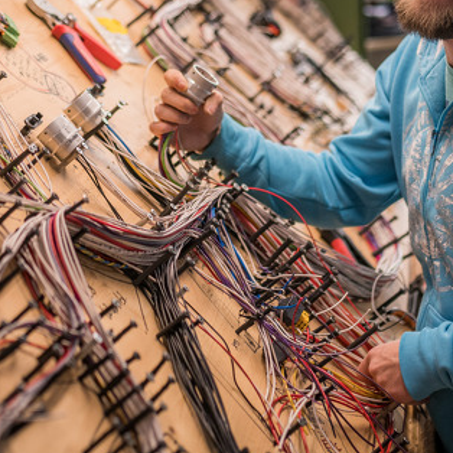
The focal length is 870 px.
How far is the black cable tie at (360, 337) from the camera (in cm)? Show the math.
Edge pixels: (347, 350), (377, 326)
Actual span ≈ 7.0 cm
Span in the image = √((377 - 347)² + (350 - 326)²) = 38 px
Distance = focal length × actual span / span in the image = 870 × 7.0 / 38 = 160.3 cm
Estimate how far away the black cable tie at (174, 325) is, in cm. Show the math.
Edge pixels: (157, 339), (188, 312)
Actual span ≈ 6.3 cm
Span in the image = √((188 - 157)² + (339 - 312)²) = 41 px
Distance = focal length × actual span / span in the image = 870 × 6.3 / 41 = 133.7 cm
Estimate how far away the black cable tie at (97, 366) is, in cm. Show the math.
Edge pixels: (77, 380), (112, 353)
Actual span ≈ 6.0 cm
Span in the image = √((112 - 77)² + (380 - 353)²) = 44 px
Distance = focal length × actual span / span in the image = 870 × 6.0 / 44 = 118.6 cm
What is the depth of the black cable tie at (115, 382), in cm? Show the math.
Edge pixels: (98, 396), (129, 368)
Actual span ≈ 5.5 cm
Span in the image = √((129 - 98)² + (396 - 368)²) = 42 px
Distance = focal length × actual span / span in the image = 870 × 5.5 / 42 = 113.9 cm
